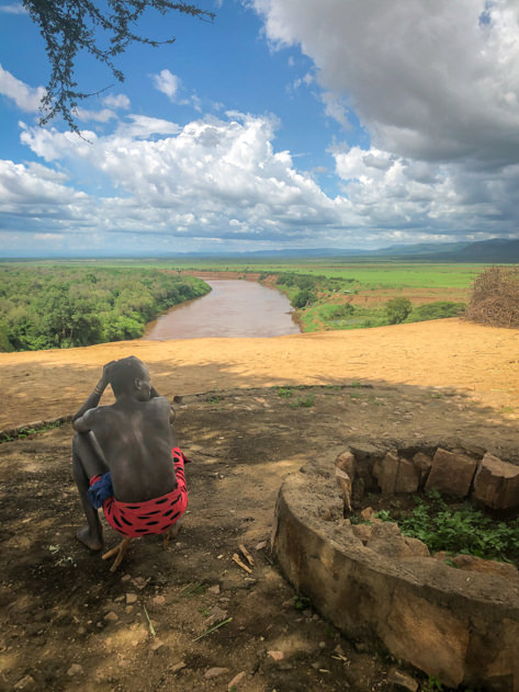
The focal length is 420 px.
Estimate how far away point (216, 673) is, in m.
2.062
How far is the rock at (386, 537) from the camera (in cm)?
281.1
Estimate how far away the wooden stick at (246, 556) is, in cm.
298.3
